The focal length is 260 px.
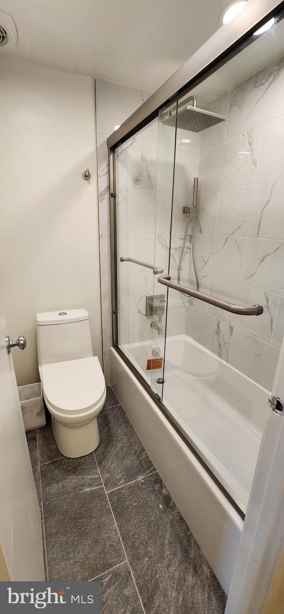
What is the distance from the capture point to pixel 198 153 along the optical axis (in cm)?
190

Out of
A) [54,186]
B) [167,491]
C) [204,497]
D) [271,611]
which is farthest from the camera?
[54,186]

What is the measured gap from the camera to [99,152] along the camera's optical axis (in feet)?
5.74

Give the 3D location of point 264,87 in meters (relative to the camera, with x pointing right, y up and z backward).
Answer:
(0.66, 1.19, -1.41)

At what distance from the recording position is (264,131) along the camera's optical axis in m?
1.45

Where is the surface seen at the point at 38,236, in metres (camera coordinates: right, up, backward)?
(-0.67, 0.46, -1.71)

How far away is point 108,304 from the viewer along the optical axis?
2.07 metres

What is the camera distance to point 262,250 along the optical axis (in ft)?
5.01

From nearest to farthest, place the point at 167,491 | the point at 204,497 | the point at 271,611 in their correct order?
the point at 271,611 → the point at 204,497 → the point at 167,491

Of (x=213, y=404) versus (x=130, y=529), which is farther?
(x=213, y=404)

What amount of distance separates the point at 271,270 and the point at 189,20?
1229 mm

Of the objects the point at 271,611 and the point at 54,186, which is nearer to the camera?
the point at 271,611

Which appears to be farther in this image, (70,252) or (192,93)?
(70,252)

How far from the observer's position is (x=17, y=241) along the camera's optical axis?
5.43ft

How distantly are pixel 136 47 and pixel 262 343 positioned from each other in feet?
5.64

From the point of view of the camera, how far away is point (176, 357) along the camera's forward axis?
79.4 inches

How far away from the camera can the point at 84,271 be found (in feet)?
6.24

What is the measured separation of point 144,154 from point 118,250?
657 millimetres

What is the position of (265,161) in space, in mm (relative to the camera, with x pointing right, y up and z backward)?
(687, 815, -1459)

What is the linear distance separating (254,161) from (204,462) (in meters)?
1.62

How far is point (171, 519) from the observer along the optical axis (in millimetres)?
1245

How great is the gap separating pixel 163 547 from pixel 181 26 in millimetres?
2334

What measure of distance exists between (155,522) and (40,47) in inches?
94.8
